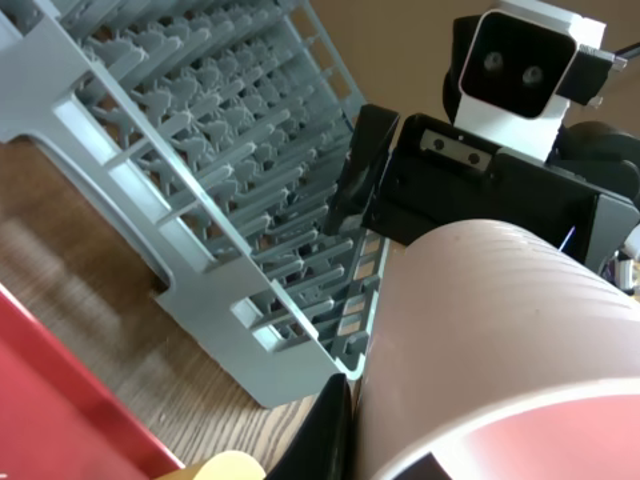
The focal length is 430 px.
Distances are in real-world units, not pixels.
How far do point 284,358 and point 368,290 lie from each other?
0.155 metres

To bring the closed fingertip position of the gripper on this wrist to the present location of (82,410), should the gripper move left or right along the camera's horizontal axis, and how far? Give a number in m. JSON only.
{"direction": "left", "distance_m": 0.162}

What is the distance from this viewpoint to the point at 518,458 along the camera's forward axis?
0.092m

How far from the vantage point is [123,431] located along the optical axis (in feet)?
0.992

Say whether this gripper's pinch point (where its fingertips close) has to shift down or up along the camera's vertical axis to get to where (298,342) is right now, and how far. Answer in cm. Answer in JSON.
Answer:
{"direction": "down", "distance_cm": 5.3}

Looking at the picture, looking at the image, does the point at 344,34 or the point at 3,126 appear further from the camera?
the point at 344,34

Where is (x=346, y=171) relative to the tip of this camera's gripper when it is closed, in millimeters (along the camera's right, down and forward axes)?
(2, -63, 85)

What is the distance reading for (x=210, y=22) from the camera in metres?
0.531

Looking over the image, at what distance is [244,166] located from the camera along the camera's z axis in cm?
50.1

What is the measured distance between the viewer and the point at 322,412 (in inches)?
2.90

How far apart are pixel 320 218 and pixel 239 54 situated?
256 millimetres

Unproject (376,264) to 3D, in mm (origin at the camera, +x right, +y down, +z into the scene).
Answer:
(72, 31, 538)

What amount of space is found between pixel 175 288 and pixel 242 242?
7.6cm

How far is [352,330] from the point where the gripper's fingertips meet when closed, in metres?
0.364

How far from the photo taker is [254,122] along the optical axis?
1.843ft

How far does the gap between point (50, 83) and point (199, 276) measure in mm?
161

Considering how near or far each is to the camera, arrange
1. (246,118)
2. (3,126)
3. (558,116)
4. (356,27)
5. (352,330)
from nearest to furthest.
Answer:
(558,116) → (3,126) → (352,330) → (246,118) → (356,27)

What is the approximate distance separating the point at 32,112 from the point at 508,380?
0.345 metres

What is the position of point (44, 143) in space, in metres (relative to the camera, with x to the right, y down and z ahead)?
(-0.188, -0.066, 0.315)

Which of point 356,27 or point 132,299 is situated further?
point 356,27

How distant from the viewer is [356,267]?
0.512 meters

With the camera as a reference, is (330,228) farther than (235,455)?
No

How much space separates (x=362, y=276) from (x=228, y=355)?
0.634 ft

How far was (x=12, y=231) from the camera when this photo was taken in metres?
0.306

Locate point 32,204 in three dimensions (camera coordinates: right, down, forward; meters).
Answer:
(-0.201, -0.025, 0.323)

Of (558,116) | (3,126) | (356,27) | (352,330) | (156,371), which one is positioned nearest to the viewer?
(558,116)

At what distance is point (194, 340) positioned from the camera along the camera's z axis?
39.0 centimetres
